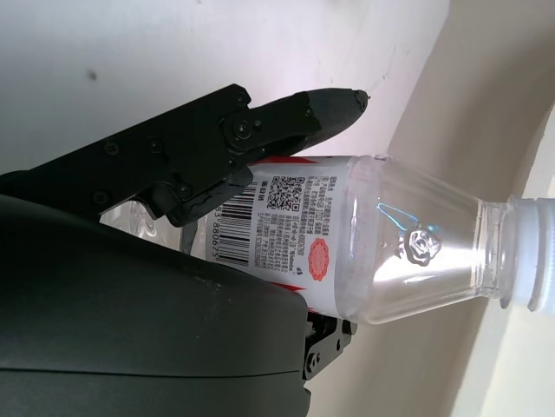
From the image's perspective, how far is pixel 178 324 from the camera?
62mm

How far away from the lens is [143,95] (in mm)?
162

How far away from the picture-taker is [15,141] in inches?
4.88

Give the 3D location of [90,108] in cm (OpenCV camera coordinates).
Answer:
(-8.2, -4.3, 14.4)

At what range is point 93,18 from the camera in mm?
136

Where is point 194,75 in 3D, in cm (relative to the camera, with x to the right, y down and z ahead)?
(-4.9, -7.3, 18.5)

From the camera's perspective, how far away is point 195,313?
6.5cm

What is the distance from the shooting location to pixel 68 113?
137 mm

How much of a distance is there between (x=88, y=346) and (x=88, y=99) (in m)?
0.12

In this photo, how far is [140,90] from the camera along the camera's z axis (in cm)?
16.1

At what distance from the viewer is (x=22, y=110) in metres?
0.12

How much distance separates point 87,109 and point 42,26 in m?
0.03

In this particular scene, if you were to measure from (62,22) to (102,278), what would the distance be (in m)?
0.12

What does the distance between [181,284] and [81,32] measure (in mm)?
126

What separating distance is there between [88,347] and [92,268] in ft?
0.04

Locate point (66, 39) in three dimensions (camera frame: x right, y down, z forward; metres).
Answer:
(-0.084, -0.065, 0.130)

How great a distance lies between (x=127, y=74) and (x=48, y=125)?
41mm

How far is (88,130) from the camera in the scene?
0.474 feet
